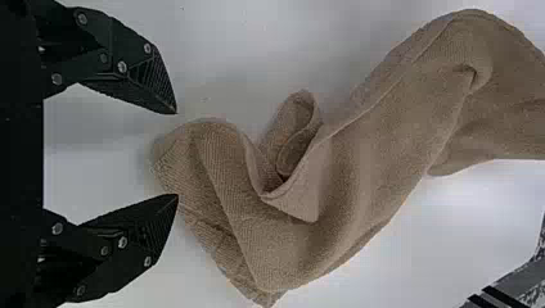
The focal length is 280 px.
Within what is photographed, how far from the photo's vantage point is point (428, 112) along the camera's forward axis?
0.28 m

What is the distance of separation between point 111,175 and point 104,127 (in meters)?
0.04

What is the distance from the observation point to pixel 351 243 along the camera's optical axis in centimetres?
26.7

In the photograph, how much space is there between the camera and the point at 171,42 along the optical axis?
22.2 centimetres

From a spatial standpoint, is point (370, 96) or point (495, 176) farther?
point (495, 176)

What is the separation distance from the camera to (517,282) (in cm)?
268.9

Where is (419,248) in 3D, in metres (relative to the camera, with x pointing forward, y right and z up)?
(0.418, 0.216, -0.145)

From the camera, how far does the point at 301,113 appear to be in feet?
0.92

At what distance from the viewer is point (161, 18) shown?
0.21 m

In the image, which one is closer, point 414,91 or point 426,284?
point 414,91

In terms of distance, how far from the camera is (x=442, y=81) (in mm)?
276

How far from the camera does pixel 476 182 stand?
0.46 m

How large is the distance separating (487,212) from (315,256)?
410 millimetres

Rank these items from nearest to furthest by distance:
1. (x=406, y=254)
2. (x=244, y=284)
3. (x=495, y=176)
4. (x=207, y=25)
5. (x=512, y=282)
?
(x=207, y=25), (x=244, y=284), (x=406, y=254), (x=495, y=176), (x=512, y=282)

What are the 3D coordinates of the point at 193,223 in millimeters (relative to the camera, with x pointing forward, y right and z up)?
(247, -74, -63)

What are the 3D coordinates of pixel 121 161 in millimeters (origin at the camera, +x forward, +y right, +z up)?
(221, -124, -7)

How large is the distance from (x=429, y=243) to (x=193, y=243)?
0.36m

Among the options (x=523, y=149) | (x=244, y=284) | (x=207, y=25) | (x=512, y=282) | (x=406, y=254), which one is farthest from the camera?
(x=512, y=282)

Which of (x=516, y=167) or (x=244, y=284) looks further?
(x=516, y=167)

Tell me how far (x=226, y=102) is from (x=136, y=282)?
178 mm

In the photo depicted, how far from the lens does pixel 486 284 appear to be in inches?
20.94

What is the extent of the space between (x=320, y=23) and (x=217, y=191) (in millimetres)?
192

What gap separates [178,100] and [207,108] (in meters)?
0.03
